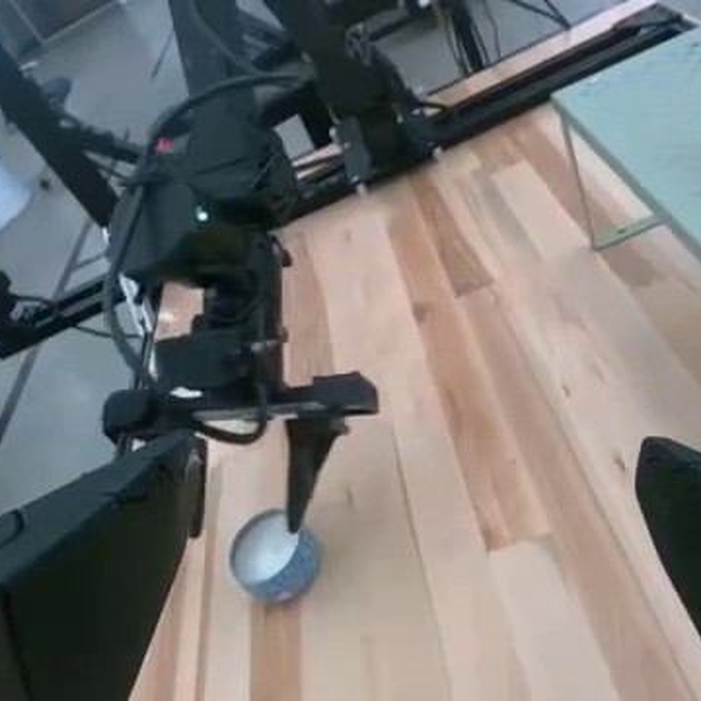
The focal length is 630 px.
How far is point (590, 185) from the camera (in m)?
0.63
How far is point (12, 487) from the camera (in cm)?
217.8
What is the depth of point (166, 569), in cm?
9.3
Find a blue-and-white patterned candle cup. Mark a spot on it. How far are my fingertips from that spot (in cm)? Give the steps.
Where the fingertips would meet: pixel (421, 461), depth ≈ 10.9 cm
Blue-and-white patterned candle cup: pixel (275, 555), depth ≈ 44.0 cm
Forward = object depth − fingertip depth = 44.0 − 10.9 = 33.1 cm
Right of the fingertips ≈ -6.9 cm
Down from the fingertips ≈ 12.2 cm
Total distance = √(forward² + right² + down²) = √(33.1² + (-6.9)² + 12.2²) = 35.9 cm
